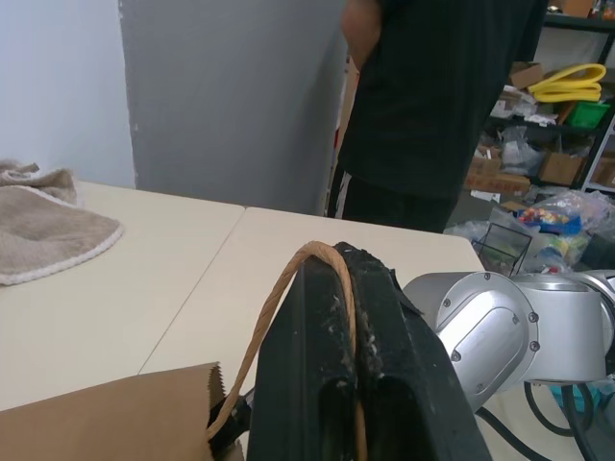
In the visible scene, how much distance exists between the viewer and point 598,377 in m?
0.209

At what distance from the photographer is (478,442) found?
0.055 metres

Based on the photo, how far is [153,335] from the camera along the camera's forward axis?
38.3cm

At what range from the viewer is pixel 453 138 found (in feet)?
2.857

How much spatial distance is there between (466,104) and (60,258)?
83.4 cm

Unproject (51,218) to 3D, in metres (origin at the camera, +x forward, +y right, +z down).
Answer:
(0.525, -0.356, -0.020)

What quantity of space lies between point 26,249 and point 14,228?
55mm

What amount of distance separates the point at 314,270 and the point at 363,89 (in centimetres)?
87.8

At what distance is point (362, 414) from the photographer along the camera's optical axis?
0.197ft

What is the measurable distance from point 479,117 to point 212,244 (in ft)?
2.274

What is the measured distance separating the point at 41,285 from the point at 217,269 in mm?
201

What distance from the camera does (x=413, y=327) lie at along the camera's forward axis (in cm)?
6.8

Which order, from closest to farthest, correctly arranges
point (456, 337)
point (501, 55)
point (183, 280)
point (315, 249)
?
point (315, 249) → point (456, 337) → point (183, 280) → point (501, 55)

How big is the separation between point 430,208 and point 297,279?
2.981 feet

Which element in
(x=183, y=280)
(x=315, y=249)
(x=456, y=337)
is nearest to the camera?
(x=315, y=249)

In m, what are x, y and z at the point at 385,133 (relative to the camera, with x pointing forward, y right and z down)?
(0.874, 0.183, -0.229)

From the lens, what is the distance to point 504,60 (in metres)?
0.855

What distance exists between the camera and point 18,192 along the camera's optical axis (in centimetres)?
52.9

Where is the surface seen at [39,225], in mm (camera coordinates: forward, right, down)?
(511, -362, -11)

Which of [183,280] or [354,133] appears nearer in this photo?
[183,280]

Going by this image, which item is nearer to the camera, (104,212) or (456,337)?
(456,337)

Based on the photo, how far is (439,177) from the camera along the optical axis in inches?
35.17

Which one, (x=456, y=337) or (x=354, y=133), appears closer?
(x=456, y=337)
